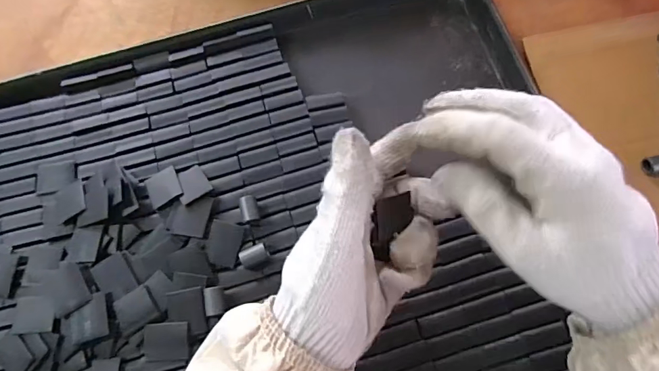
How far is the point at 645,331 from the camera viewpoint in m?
0.21

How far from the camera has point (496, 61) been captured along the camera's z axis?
1.320 feet

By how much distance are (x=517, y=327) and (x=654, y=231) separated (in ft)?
0.42

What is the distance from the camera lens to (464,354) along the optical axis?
317mm

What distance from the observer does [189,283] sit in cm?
33.4

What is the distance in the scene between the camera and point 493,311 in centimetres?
32.3

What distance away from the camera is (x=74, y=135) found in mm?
393

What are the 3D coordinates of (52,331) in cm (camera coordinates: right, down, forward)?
(-19.7, 10.4, 32.0)

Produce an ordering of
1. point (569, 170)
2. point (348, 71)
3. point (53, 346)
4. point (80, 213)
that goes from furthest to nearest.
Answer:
point (348, 71) → point (80, 213) → point (53, 346) → point (569, 170)

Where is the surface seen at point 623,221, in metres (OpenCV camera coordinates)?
(0.139, 0.017, 0.213)

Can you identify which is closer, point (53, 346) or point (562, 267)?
point (562, 267)

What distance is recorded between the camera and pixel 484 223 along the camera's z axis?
23.7 centimetres

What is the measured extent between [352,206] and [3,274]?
290 mm

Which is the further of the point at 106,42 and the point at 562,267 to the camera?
the point at 106,42

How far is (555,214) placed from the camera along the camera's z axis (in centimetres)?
21.7

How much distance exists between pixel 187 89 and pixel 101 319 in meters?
0.20

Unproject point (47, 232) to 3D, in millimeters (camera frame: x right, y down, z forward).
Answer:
(-223, 37, 356)

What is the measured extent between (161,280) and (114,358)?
0.06 meters

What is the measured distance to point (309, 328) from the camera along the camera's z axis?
235 millimetres

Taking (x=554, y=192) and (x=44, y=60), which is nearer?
(x=554, y=192)

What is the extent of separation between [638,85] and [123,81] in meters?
0.46

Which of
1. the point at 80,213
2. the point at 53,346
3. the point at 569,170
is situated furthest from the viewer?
the point at 80,213

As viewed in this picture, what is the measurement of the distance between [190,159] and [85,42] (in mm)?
182
